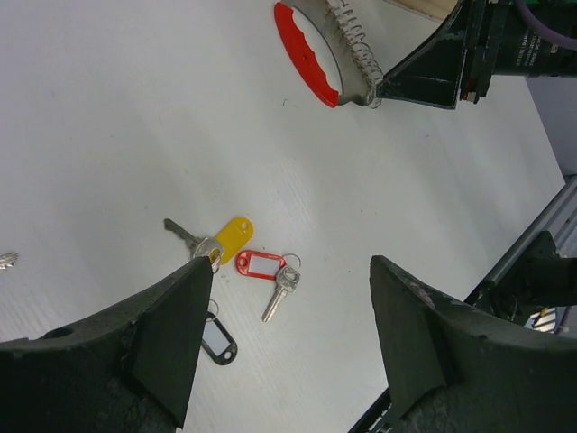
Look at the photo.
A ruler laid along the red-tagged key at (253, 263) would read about 0.040 m.
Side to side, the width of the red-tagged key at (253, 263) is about 0.022 m.
